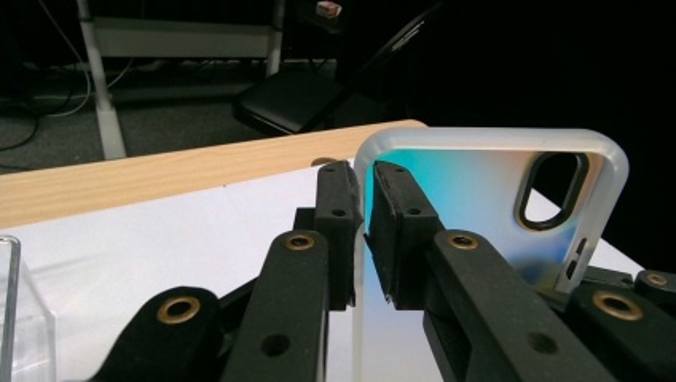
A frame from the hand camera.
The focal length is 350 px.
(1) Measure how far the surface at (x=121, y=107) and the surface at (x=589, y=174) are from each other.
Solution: Roughly 6 ft.
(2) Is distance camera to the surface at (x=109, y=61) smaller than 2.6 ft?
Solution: No.
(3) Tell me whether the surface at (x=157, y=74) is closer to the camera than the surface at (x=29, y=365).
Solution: No.
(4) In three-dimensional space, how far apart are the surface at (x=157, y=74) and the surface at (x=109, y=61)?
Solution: Roughly 1 ft.
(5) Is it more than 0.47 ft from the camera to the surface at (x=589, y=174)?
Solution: No.
